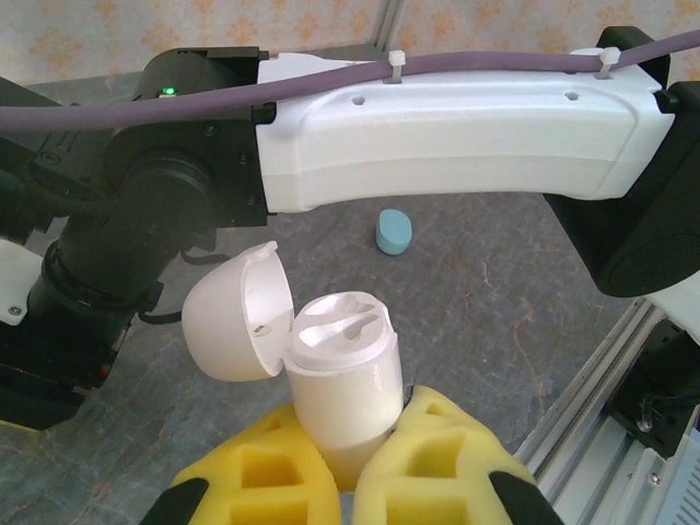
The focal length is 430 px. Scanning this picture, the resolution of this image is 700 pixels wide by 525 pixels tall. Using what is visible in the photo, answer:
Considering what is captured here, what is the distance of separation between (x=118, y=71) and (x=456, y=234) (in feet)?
1.788

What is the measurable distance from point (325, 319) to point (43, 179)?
0.577ft

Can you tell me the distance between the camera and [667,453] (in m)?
0.421

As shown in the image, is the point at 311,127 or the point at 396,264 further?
the point at 396,264

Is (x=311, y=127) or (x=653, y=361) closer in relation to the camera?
(x=311, y=127)

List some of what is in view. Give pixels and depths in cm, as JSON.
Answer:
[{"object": "lid", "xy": [235, 317], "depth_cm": 6.9}, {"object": "case", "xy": [345, 383], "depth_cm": 6.9}]

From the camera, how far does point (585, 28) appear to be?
680 millimetres

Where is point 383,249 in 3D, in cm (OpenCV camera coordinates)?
(4.6, -1.6, 51.0)

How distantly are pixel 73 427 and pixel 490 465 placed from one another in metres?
0.348

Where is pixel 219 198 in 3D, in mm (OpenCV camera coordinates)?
(-55, -29, 189)

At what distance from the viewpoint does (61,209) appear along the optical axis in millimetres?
196

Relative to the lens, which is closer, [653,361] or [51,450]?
[51,450]

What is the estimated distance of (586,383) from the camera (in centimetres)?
46.2

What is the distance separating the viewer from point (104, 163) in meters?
0.175

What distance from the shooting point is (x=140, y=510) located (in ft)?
0.958

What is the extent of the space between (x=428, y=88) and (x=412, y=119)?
0.016 m

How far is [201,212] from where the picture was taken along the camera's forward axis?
0.594 ft

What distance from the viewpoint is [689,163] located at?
0.592ft
